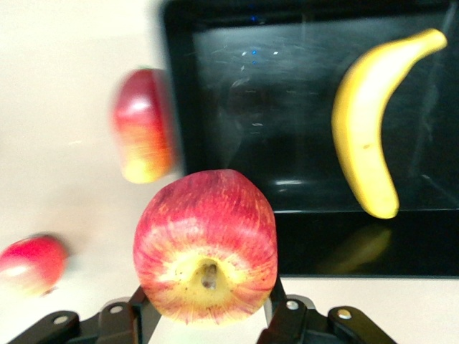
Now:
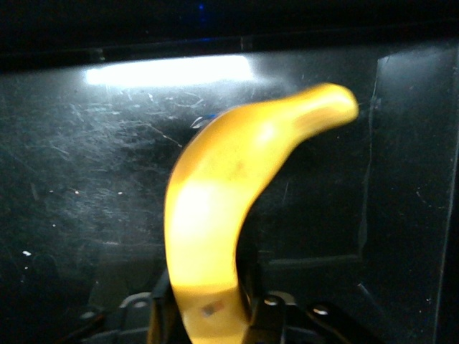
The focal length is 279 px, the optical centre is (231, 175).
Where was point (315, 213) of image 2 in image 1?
[422, 106]
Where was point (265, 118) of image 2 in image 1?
[418, 49]
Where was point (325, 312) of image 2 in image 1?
on the gripper
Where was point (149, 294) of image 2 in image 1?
on the gripper
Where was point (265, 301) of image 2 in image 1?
on the gripper
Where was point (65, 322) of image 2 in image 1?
on the gripper
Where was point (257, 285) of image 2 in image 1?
on the gripper
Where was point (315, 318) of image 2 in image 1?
on the gripper
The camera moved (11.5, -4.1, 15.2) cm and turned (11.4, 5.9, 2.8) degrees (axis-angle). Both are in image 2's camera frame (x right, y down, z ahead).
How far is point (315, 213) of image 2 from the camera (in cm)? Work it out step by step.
Same point in image 1: (422, 106)
Lens distortion: small
Corrected for the turn = (422, 106) rotated by (-11.4, -5.9, -2.8) degrees = (376, 158)
Shift in x = 376 - 315 = 61 px
Pixels from centre = 376 - 231 = 145 px
Depth = (focal length * move right - pixels from centre * move ahead) / shift = (279 * 11.5 - 145 * 15.2) / 61 = (3208.5 - 2204) / 61 = 1004.5 / 61 = 16.5 cm
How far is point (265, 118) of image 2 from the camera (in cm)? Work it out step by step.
Same point in image 1: (418, 49)
Lens distortion: small
Corrected for the turn = (418, 49) rotated by (-11.4, -5.9, -2.8) degrees = (364, 109)
Shift in x = 364 - 265 = 99 px
Pixels from centre = 364 - 231 = 133 px
Depth = (focal length * move right - pixels from centre * move ahead) / shift = (279 * 11.5 - 133 * 15.2) / 99 = (3208.5 - 2021.6) / 99 = 1186.9 / 99 = 12.0 cm
